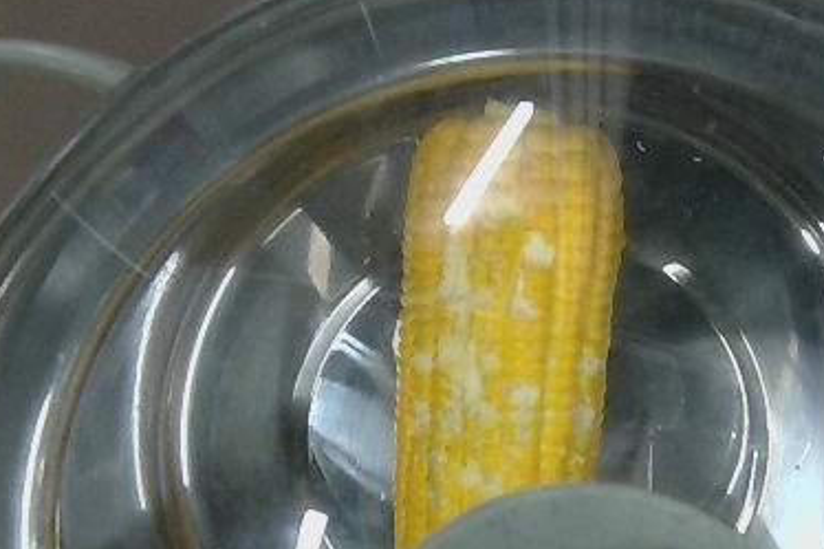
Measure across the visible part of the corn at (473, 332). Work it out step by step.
Real span ≈ 4.9 cm
Edges: (399, 329), (611, 340)
Span in the image = √((611 − 399)² + (340 − 329)²) = 212 px
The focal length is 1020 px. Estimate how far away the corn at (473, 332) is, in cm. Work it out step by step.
Depth = focal length × real span / span in the image = 1020 × 4.9 / 212 = 23.6 cm
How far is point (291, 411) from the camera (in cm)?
27.9
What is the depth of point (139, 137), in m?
0.186
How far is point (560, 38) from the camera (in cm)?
19.3
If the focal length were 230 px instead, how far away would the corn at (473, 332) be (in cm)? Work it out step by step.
Depth = focal length × real span / span in the image = 230 × 4.9 / 212 = 5.3 cm
